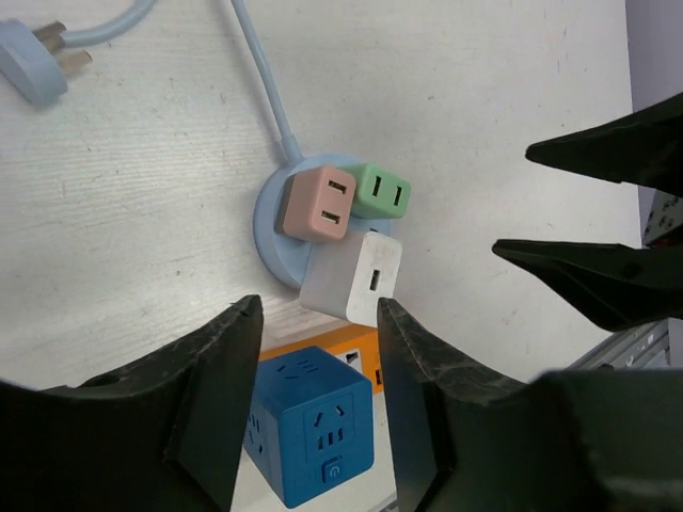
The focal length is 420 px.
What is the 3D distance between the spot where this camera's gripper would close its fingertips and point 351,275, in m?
0.092

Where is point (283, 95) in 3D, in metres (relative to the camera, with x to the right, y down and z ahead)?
(-0.036, -0.119, 0.301)

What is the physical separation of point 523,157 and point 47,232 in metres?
0.446

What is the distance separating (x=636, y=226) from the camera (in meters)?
0.624

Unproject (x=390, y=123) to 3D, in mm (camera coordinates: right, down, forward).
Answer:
(48, -116, 355)

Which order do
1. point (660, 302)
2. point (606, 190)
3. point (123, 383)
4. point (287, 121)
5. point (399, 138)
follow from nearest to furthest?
point (123, 383) < point (660, 302) < point (287, 121) < point (399, 138) < point (606, 190)

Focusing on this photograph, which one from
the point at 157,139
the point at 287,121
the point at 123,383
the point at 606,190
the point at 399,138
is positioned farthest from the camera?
the point at 606,190

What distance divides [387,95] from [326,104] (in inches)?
2.53

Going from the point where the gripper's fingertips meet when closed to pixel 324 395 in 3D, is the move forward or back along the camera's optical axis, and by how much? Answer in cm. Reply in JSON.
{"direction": "forward", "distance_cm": 7.0}

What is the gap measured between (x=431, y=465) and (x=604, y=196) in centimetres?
62.5

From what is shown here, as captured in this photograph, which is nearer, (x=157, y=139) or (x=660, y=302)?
(x=660, y=302)

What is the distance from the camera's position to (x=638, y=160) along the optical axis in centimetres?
23.0

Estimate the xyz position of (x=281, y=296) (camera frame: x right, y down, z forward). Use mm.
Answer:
(-38, 26, 308)

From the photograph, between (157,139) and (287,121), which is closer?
(157,139)

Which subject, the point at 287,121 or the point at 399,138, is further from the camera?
the point at 399,138

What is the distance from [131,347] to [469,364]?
0.228m

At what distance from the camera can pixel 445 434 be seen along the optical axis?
60mm

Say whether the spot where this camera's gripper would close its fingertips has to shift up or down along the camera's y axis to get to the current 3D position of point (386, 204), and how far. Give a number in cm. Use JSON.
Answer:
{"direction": "up", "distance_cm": 5.2}

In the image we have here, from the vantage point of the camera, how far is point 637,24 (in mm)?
601

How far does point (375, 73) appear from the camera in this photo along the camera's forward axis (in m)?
0.345

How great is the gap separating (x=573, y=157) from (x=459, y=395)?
239 millimetres

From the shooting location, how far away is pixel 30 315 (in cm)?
22.5

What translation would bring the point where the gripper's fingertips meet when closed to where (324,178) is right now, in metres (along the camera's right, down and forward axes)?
(0.001, -0.062, 0.086)

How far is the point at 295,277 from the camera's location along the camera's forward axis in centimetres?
28.4

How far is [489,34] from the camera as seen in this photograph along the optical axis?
42.1 centimetres

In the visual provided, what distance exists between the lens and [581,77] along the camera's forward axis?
0.521 metres

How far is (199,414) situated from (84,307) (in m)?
0.193
